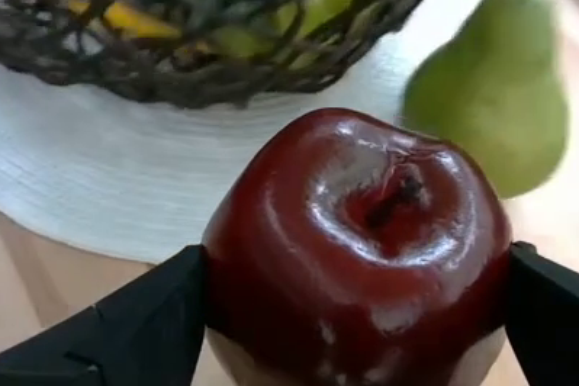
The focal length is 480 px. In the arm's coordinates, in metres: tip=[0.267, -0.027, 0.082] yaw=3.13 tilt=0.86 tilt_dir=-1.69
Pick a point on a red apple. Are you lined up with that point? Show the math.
Red apple: at (357, 273)
Spot straight below the gripper: (365, 272)
Offset right in the picture ≈ -0.007 m
Offset up in the picture ≈ -0.009 m
Picture right, in the arm's axes = (cos(yaw), sin(yaw)) = (cos(3.13), sin(3.13)) = (-1.000, 0.012)
Picture up, in the arm's axes = (-sin(yaw), cos(yaw)) = (-0.012, -1.000)
Move = offset right · picture right + offset up · picture up = -0.007 · (-1.000, 0.012) + (-0.009) · (-0.012, -1.000) = (0.007, 0.009) m
New position = tip + move = (0.267, -0.027) + (0.007, 0.009) = (0.274, -0.018) m
Length of the move = √(0.007² + 0.009²) = 0.011 m
Lined up (within 0.02 m)? 0.011 < 0.02, so yes
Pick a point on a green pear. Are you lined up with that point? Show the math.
Green pear: at (492, 83)
Spot straight below the gripper: (365, 272)
Offset right in the picture ≈ 0.063 m
Offset up in the picture ≈ 0.093 m
Picture right, in the arm's axes = (cos(yaw), sin(yaw)) = (cos(3.13), sin(3.13)) = (-1.000, 0.012)
Picture up, in the arm's axes = (-sin(yaw), cos(yaw)) = (-0.012, -1.000)
Move = offset right · picture right + offset up · picture up = 0.063 · (-1.000, 0.012) + 0.093 · (-0.012, -1.000) = (-0.064, -0.092) m
New position = tip + move = (0.267, -0.027) + (-0.064, -0.092) = (0.203, -0.119) m
Length of the move = √((-0.064)² + (-0.092)²) = 0.112 m
Lined up (within 0.02 m)? 0.112 ≥ 0.02, so no
